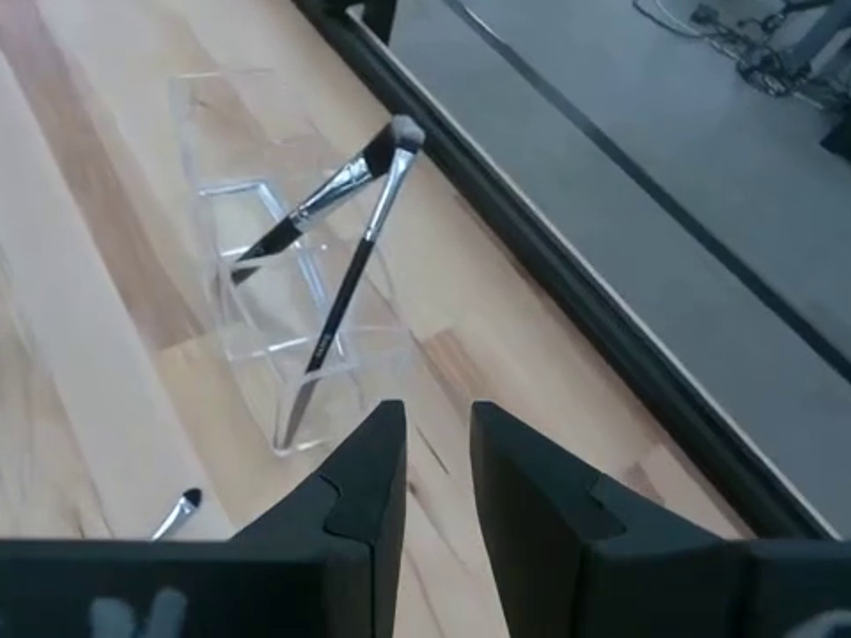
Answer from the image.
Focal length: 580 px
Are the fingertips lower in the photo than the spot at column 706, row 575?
No.
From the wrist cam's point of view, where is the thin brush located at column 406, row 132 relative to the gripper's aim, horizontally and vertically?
0.1 cm left and 4.7 cm up.
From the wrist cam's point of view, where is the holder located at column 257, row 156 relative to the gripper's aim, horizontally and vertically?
9.2 cm left and 2.6 cm up.
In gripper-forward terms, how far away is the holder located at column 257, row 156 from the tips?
About 29.6 cm, forward only.
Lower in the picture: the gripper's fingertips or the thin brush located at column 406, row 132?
In the picture, the gripper's fingertips appear lower than the thin brush located at column 406, row 132.
